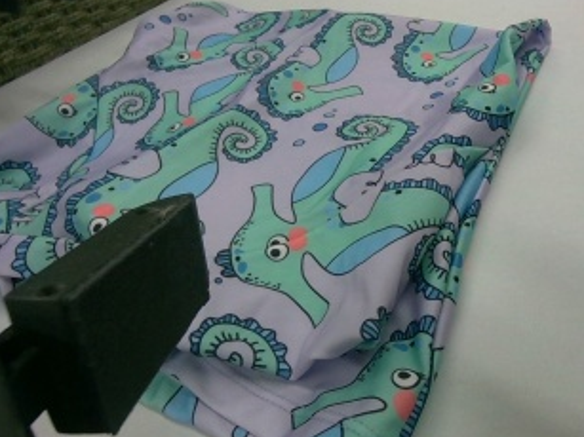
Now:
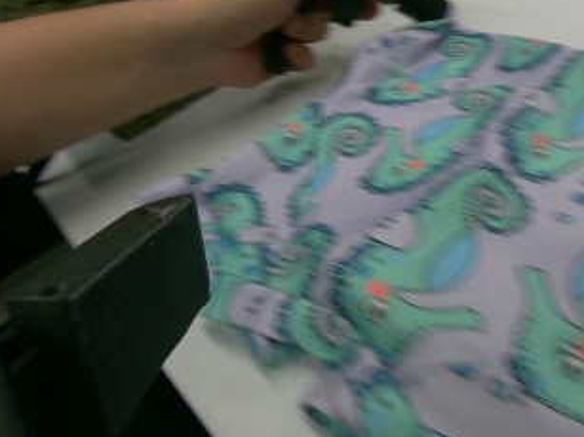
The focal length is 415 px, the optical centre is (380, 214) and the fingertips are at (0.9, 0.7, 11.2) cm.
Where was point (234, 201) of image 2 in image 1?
[8, 177]
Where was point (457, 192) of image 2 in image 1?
[210, 132]
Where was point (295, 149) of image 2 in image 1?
[73, 120]
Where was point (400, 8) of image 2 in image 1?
out of view
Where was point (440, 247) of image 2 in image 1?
[184, 177]
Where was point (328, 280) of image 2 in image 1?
[64, 213]
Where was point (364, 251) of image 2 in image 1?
[102, 184]
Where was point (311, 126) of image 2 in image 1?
[89, 97]
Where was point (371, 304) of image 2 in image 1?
[97, 223]
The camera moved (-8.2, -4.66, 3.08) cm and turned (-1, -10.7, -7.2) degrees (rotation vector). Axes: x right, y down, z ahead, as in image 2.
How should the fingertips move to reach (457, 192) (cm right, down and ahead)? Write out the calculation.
Match in image 1: (210, 132)
Lens distortion: small
Without the rotation = (210, 132) rotated by (1, 10.7, 7.2) degrees = (306, 114)
Parallax in x = 306 - 457 = -151 px
Pixels from centre = 306 - 380 = -74 px
Depth = (focal length * move right - pixels from centre * move ahead) / parallax = (415 * (-8.2) - (-74) * 3.08) / (-151) = (-3403 - (-227.92)) / (-151) = -3175.08 / (-151) = 21.0 cm
Right of the camera = (x - centre x) * depth / focal length = (457 - 380) * 21.0 / 415 = 3.9 cm
Down from the camera = (y - centre y) * depth / focal length = (192 - 214) * 21.0 / 415 = -1.1 cm
Offset = (right, down, depth) - fingertips = (3.9, -1.1, 21.0) - (0.9, 0.7, 11.2) = (3.0, -1.8, 9.8) cm
Would the fingertips close on that exact spot? no
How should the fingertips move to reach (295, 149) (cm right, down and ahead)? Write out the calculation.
Match in image 1: (73, 120)
Lens distortion: small
Without the rotation = (73, 120) rotated by (1, 10.7, 7.2) degrees = (191, 93)
Parallax in x = 191 - 295 = -104 px
Pixels from centre = 191 - 380 = -189 px
Depth = (focal length * move right - pixels from centre * move ahead) / parallax = (415 * (-8.2) - (-189) * 3.08) / (-104) = (-3403 - (-582.12)) / (-104) = -2820.88 / (-104) = 27.1 cm
Right of the camera = (x - centre x) * depth / focal length = (295 - 380) * 27.1 / 415 = -5.6 cm
Down from the camera = (y - centre y) * depth / focal length = (149 - 214) * 27.1 / 415 = -4.2 cm
Offset = (right, down, depth) - fingertips = (-5.6, -4.2, 27.1) - (0.9, 0.7, 11.2) = (-6.5, -4.9, 15.9) cm
Would the fingertips close on that exact spot? no
